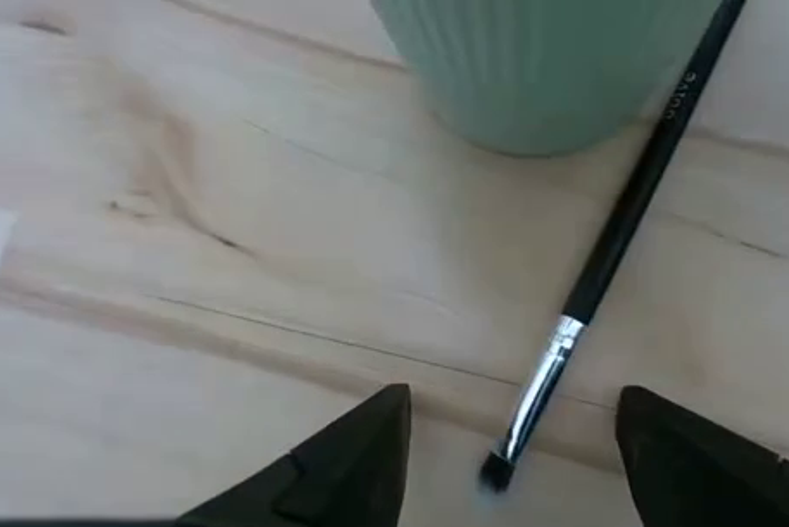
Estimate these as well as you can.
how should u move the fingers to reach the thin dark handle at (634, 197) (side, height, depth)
2.2 centimeters to the right, then 3.8 centimeters up, then 1.4 centimeters forward
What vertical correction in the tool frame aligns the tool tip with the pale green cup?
6.0 centimeters up
